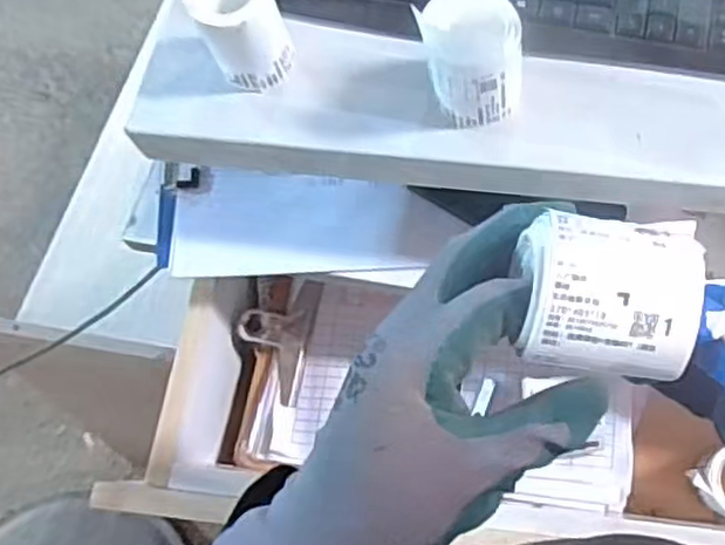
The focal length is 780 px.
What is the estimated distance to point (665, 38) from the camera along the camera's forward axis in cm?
46.5

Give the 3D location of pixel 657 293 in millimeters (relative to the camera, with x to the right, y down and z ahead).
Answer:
(112, 8, 280)

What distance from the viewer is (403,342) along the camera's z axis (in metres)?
0.302

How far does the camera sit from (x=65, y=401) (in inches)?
62.25

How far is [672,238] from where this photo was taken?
29.2 cm

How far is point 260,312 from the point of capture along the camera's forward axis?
0.696m

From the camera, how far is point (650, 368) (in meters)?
0.290

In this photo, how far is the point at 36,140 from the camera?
1.876 metres

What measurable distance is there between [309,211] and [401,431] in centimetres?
33.3

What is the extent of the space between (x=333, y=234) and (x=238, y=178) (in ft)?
0.277

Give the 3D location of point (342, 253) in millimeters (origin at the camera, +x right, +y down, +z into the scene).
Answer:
(-11, -15, 600)

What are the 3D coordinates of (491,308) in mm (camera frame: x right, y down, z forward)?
(50, 14, 295)

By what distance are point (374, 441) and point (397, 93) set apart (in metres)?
0.280

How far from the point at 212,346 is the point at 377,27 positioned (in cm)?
29.2

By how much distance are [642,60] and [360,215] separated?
0.236m

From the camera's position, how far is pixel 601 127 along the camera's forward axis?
18.58 inches

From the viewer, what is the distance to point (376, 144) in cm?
49.6
